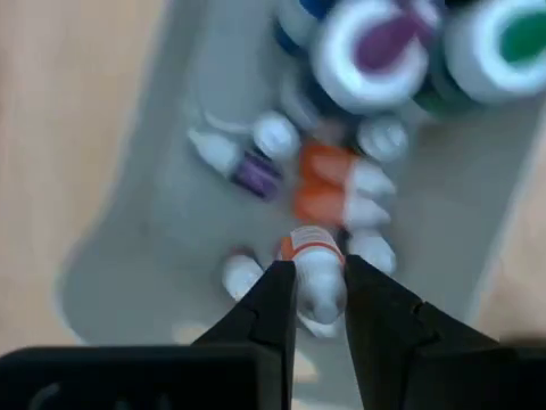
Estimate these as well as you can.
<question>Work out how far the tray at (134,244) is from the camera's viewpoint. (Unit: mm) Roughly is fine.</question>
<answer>Around 195 millimeters.</answer>
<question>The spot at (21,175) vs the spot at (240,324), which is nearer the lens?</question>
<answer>The spot at (240,324).</answer>
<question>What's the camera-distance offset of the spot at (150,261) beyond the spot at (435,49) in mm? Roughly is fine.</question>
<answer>Around 84 millimeters.</answer>
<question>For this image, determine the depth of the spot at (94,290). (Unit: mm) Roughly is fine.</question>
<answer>Around 196 millimeters.</answer>
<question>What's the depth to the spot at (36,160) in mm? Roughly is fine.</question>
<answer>Around 185 millimeters.</answer>
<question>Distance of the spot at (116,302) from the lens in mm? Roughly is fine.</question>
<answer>Around 198 millimeters.</answer>
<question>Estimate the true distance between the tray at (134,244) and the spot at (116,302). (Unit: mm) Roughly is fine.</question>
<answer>Around 33 millimeters.</answer>
